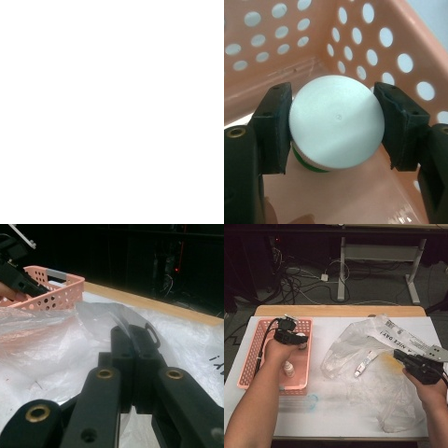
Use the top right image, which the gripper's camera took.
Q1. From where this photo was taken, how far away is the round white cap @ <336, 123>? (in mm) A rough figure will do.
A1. 90 mm

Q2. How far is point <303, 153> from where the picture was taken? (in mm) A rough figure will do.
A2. 87 mm

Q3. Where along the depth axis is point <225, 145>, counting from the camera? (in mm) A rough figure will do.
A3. 67 mm

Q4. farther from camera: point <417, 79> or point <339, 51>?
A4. point <339, 51>

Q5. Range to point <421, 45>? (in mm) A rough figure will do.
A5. 82 mm

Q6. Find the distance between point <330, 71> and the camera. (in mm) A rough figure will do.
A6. 153 mm

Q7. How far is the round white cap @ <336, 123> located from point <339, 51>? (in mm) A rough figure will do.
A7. 61 mm

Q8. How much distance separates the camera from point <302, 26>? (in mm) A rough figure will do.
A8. 125 mm

